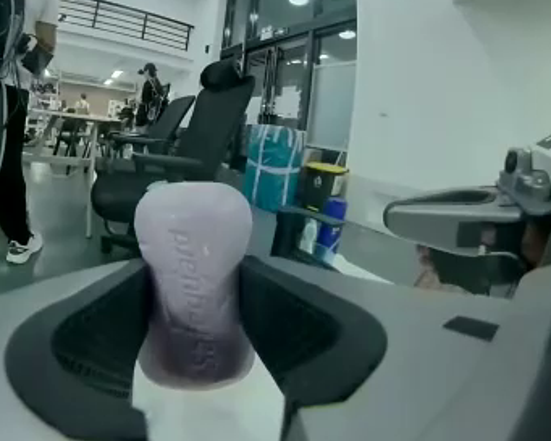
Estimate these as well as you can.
Prompt: Given the spot at pixel (x=128, y=84) and the soap, return the one farther from the camera.
Response: The spot at pixel (x=128, y=84)

